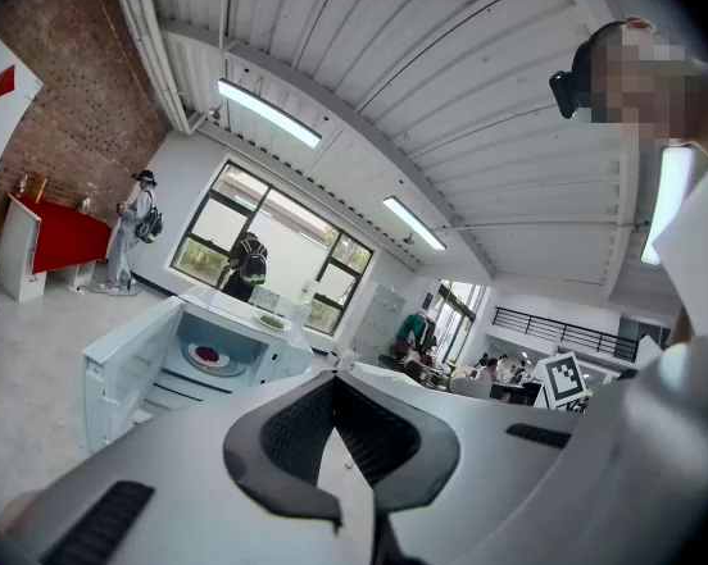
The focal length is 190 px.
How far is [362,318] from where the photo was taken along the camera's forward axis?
373.5 centimetres

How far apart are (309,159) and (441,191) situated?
6.324 ft

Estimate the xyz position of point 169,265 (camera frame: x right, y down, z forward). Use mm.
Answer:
(-3006, -263, 2373)

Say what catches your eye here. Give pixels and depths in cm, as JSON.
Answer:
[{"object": "red food", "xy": [208, 355], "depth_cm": 57.0}]

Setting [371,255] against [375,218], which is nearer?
[375,218]

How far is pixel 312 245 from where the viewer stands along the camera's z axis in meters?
3.794

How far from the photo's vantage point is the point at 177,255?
8.263ft

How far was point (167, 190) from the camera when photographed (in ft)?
6.820

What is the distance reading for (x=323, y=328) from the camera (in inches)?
165.38

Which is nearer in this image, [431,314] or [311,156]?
[311,156]

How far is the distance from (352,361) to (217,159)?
4379mm

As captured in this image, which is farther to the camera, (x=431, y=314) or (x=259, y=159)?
(x=431, y=314)

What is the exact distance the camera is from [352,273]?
4.304 meters

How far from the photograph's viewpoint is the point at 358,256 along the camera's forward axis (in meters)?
4.326

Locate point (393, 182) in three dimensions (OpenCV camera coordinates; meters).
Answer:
(0.539, -1.323, 2.402)

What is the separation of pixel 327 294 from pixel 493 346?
719.7 cm

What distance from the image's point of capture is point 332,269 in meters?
4.095

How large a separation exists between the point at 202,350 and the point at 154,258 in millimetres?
3156
